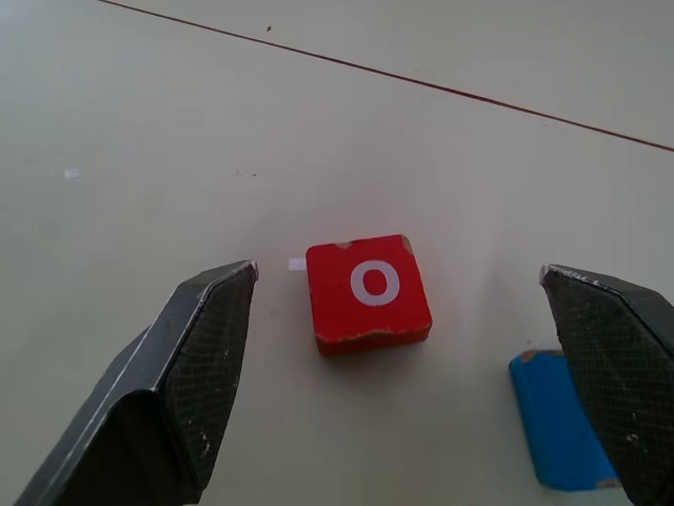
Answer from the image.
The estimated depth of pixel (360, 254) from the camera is 5 in.
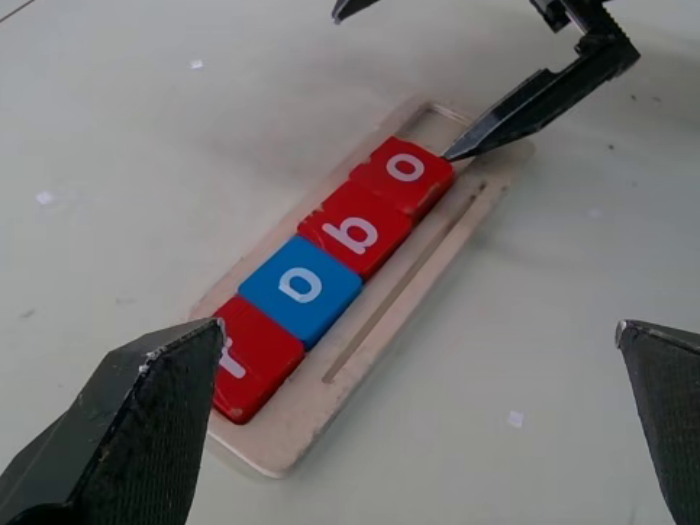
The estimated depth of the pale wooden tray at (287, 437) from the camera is 7 in.
